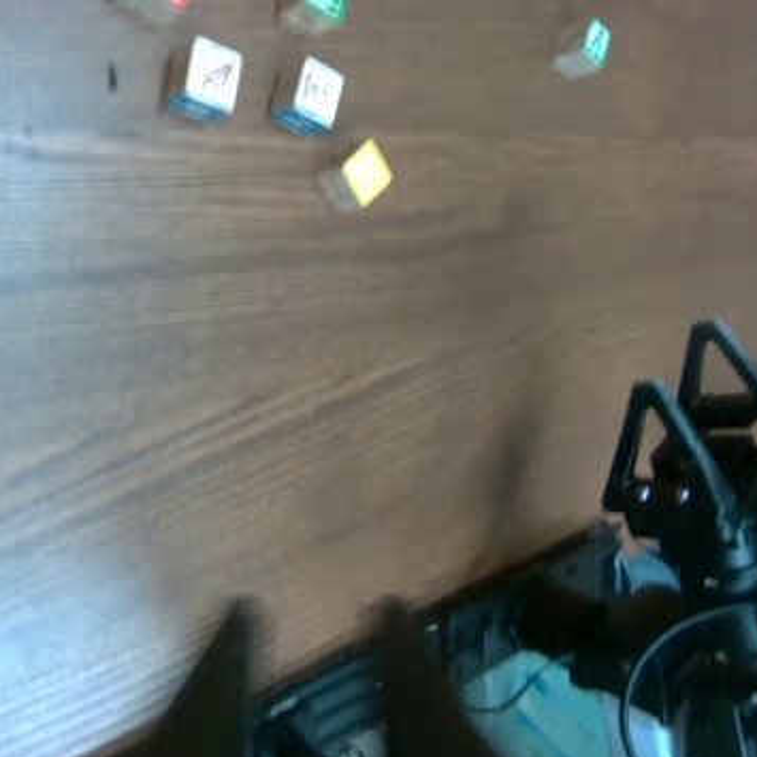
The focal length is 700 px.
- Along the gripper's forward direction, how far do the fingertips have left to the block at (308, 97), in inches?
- 14.7 inches
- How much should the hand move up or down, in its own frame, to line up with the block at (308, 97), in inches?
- up 1.8 inches
